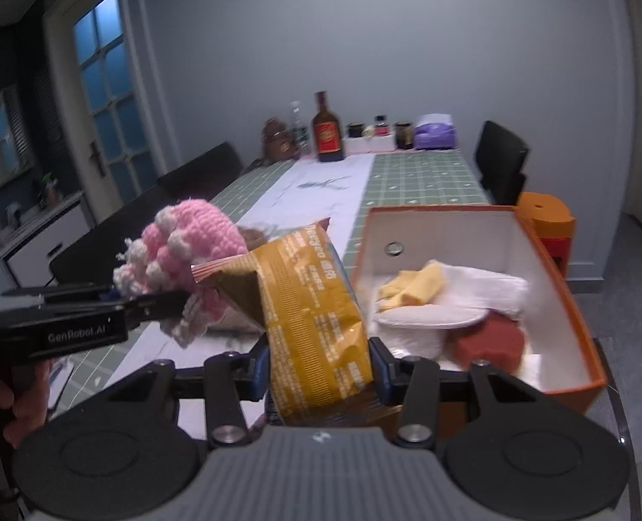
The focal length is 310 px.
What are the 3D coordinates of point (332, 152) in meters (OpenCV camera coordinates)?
(0.040, -0.369, 1.051)

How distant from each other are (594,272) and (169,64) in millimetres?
2310

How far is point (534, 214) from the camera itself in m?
0.89

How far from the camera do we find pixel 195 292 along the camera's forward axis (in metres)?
0.20

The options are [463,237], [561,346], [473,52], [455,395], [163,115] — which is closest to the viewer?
[455,395]

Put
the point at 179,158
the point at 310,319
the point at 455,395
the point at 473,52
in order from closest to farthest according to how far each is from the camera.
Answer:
the point at 455,395 < the point at 310,319 < the point at 473,52 < the point at 179,158

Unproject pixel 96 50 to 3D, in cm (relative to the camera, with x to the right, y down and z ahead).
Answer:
(-131.5, -124.0, 119.2)

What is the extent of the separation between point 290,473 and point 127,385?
54mm

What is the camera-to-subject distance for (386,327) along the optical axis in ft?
1.09

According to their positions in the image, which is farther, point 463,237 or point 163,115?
point 163,115

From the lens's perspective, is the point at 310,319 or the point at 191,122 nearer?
the point at 310,319

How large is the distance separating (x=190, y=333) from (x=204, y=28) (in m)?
1.36

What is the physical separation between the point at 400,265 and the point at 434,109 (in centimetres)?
84.7

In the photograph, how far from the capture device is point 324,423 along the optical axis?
116 millimetres

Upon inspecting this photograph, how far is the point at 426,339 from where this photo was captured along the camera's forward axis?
12.07 inches

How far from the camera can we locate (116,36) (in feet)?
3.74

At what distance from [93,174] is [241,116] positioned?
48.86 inches

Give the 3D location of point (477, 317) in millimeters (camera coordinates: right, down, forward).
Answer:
(161, 58, 297)

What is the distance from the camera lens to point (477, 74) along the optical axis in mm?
909

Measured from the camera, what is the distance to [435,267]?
38.0 centimetres

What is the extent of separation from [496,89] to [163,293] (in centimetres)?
123.5

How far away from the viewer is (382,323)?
32.6 cm
